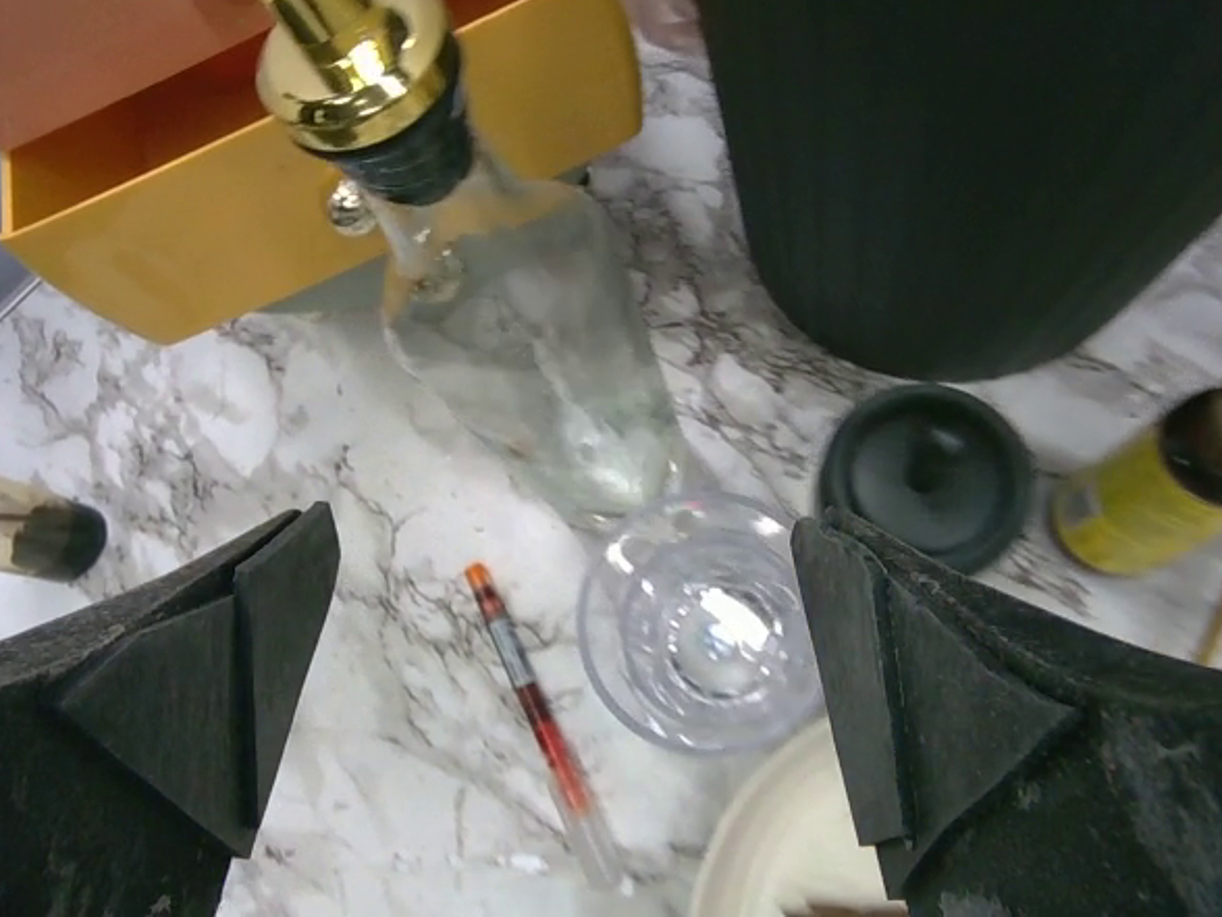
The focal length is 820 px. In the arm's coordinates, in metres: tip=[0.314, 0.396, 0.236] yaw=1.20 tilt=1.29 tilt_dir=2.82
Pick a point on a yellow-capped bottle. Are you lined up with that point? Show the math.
Yellow-capped bottle: at (1177, 485)
Where the gripper would land, going straight down: (689, 671)
Error right in the picture ≈ 0.156 m
Error up in the picture ≈ 0.034 m
Picture right, in the arm's axes = (cos(yaw), sin(yaw)) = (cos(1.20), sin(1.20)) = (0.362, 0.932)
Picture up, in the arm's axes = (-sin(yaw), cos(yaw)) = (-0.932, 0.362)
Move = error right × picture right + error up × picture up = 0.156 × (0.362, 0.932) + 0.034 × (-0.932, 0.362) = (0.025, 0.158) m
New position = tip + move = (0.314, 0.396) + (0.025, 0.158) = (0.339, 0.554) m
Distance to move = √(0.025² + 0.158²) = 0.160 m
Lined up (within 0.02 m)? 0.160 ≥ 0.02, so no
